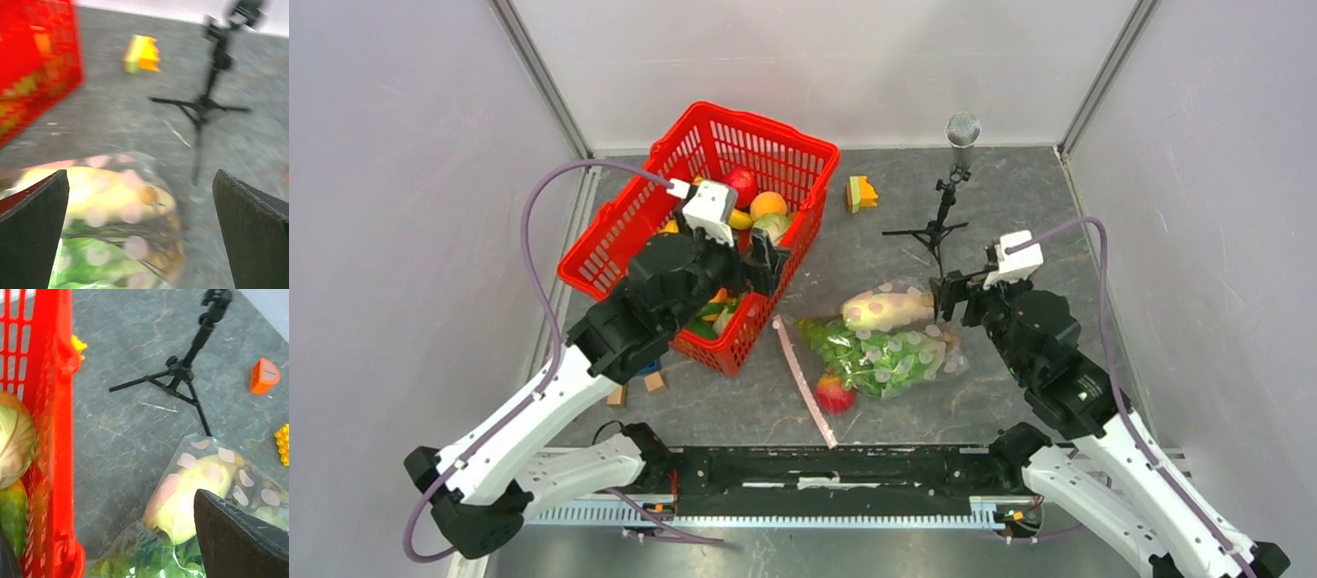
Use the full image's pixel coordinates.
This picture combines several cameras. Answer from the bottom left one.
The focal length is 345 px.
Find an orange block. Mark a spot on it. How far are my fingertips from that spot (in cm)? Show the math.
Where the fingertips would meet: pixel (93, 499), depth ~ 14.9 cm
Orange block: pixel (264, 376), depth ~ 62.4 cm
Forward = object depth - fingertip depth = 62.4 - 14.9 = 47.5 cm
Right of the fingertips ~ 30.6 cm
Down from the fingertips ~ -16.5 cm
Total distance = sqrt(forward**2 + right**2 + down**2) = sqrt(47.5**2 + 30.6**2 + (-16.5)**2) = 58.9 cm
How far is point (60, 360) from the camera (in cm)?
28.5
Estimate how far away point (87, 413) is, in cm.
55.4
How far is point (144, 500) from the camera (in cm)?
50.3
